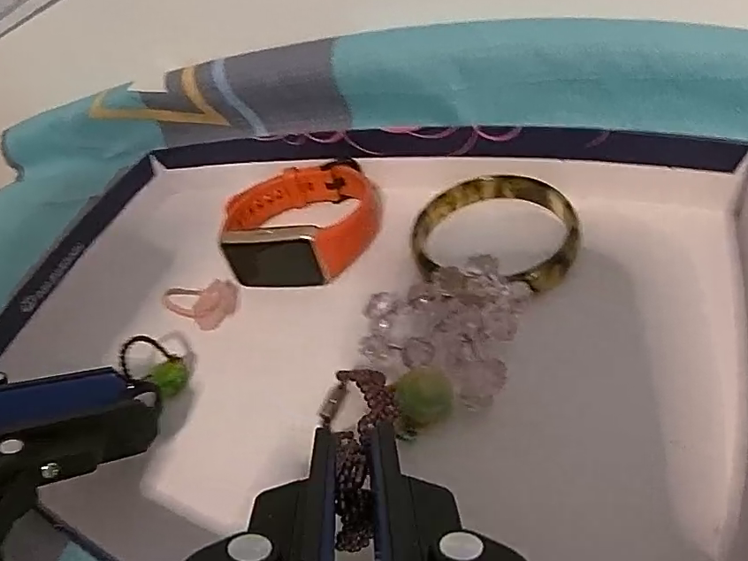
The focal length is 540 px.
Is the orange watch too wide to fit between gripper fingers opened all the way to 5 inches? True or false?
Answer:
False.
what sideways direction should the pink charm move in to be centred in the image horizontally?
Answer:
Right.
